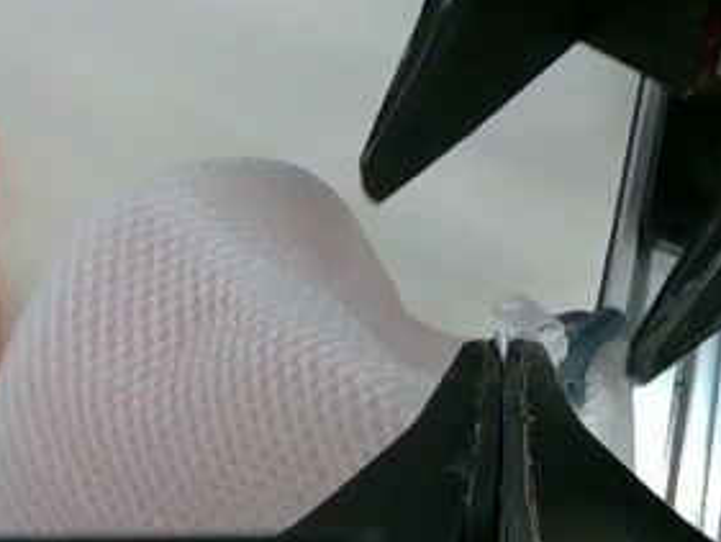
- depth of the spot at column 719, row 288: 0.19 m.
- the spot at column 32, row 211 depth (from camera): 0.42 m.
- d_depth(the spot at column 383, row 1, the spot at column 60, row 245): 0.08 m.
- distance the spot at column 162, row 237 to the spot at column 519, row 294: 0.26 m.
- the spot at column 519, row 294 depth value: 0.45 m.
- nearer the camera, the spot at column 434, row 250 or the spot at column 162, row 237: The spot at column 162, row 237.
- the spot at column 434, row 250 to the spot at column 32, row 211 straight line: 0.17 m.
